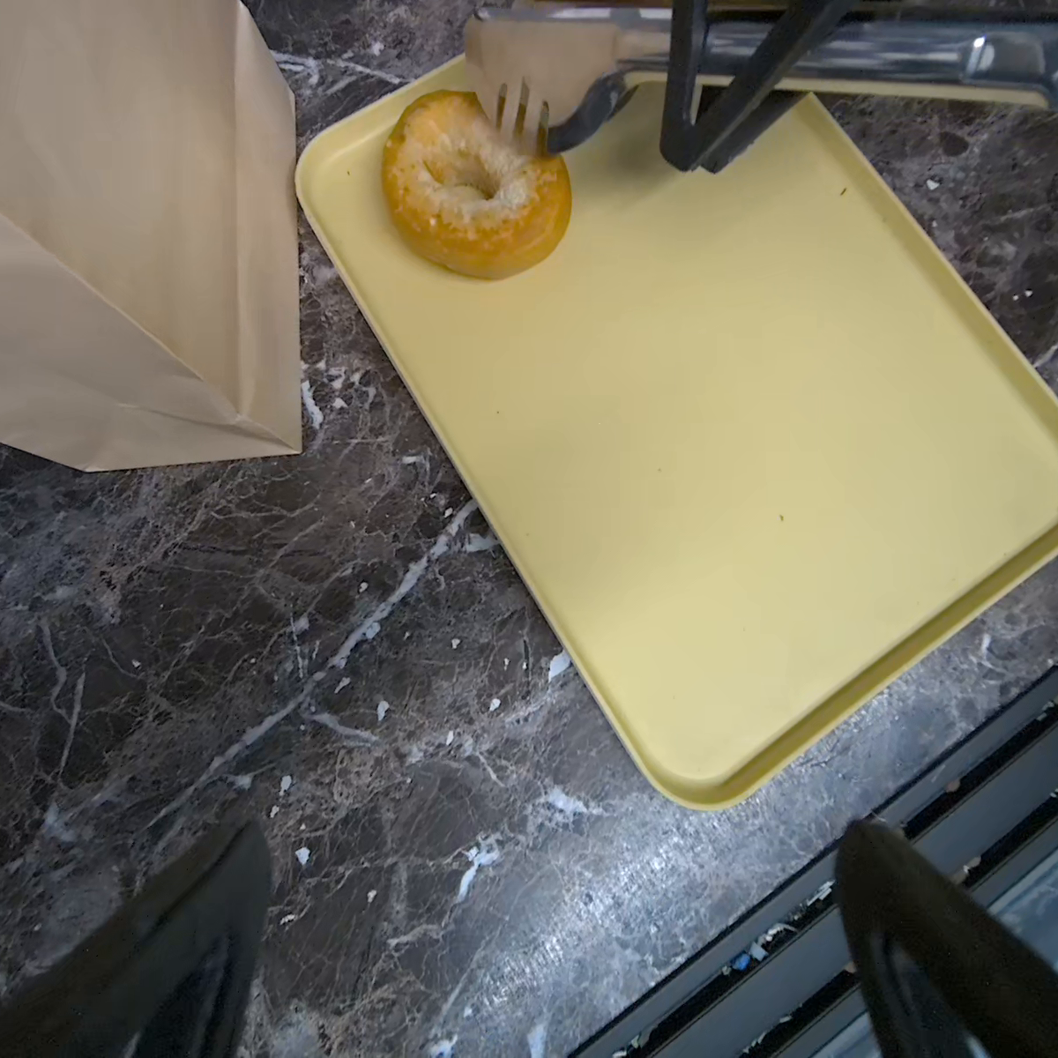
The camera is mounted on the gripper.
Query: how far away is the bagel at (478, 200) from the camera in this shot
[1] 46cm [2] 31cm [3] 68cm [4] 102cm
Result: 2
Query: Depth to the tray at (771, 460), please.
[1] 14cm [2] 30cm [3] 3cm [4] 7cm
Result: 2
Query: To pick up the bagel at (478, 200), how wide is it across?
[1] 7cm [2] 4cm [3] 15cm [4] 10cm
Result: 4
